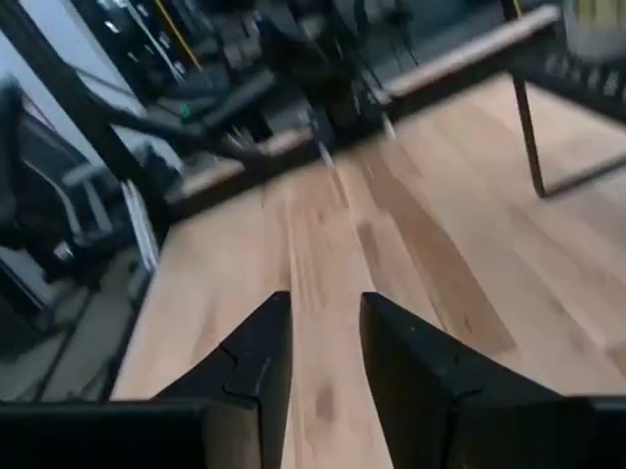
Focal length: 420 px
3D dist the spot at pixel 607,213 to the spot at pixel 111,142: 657 millimeters
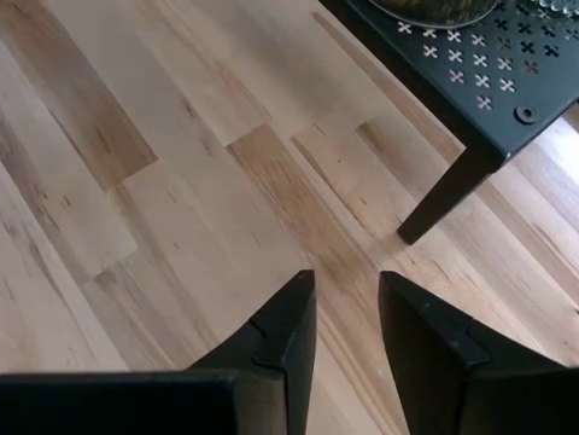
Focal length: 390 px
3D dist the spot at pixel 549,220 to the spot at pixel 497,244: 50 millimeters
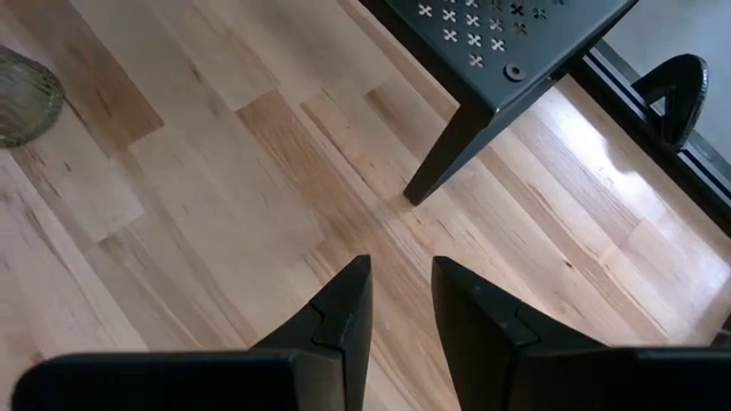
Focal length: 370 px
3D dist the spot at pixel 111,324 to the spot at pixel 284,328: 222 millimeters
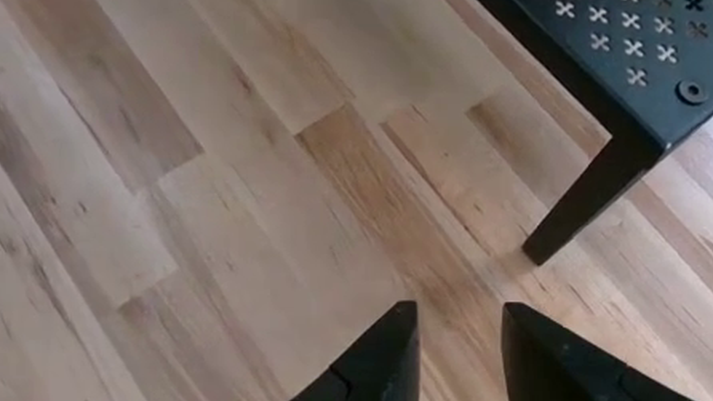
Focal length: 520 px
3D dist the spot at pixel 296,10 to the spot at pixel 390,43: 63 millimeters
